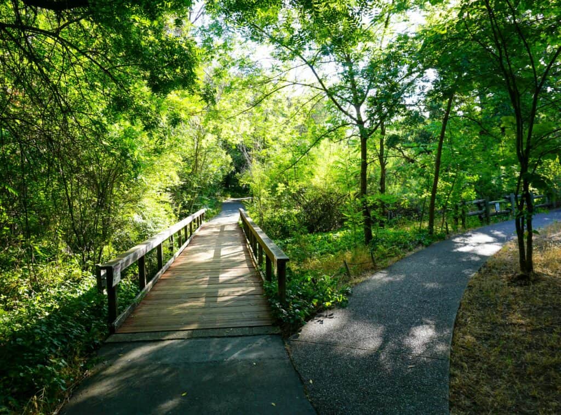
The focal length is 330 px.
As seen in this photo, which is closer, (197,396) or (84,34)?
(197,396)

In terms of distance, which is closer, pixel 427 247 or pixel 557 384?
pixel 557 384

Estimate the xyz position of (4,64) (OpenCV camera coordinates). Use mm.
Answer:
(-2602, -1346, 3150)

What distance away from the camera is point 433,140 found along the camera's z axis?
12.4 metres

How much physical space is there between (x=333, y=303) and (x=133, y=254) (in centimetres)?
303

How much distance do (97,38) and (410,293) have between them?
6.13 m

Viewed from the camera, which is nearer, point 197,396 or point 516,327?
point 197,396

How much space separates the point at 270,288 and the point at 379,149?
29.5 ft

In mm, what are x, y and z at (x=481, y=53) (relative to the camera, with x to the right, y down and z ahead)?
(3132, -2399, 5195)

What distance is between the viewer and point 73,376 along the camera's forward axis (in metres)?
3.04

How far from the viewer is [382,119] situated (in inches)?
238

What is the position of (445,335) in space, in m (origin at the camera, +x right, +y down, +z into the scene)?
(1.91, 1.49, 3.87)

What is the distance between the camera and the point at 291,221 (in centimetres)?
1480

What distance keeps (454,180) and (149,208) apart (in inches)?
363

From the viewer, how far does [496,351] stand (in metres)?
3.50

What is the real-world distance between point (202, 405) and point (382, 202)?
36.6 feet

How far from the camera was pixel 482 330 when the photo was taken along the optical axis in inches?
157

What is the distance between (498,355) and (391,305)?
161cm

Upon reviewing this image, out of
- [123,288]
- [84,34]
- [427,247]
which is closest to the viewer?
[84,34]

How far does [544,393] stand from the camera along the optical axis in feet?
9.09

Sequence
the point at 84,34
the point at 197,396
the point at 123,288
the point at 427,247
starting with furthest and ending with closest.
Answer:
the point at 427,247 > the point at 123,288 > the point at 84,34 > the point at 197,396

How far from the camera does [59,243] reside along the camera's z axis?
6.83 metres

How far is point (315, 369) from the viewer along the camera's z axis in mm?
3246
